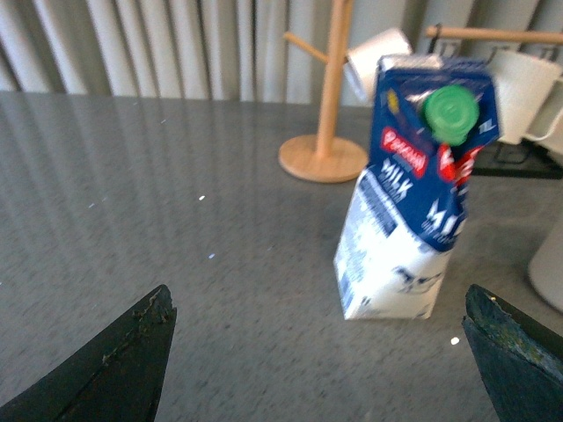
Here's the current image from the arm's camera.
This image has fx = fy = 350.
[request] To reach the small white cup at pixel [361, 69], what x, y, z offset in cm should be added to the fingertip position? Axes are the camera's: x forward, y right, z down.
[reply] (30.3, 8.3, -19.1)
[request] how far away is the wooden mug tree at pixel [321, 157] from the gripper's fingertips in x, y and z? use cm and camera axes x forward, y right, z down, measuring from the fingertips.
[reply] (39.3, 4.8, -10.4)
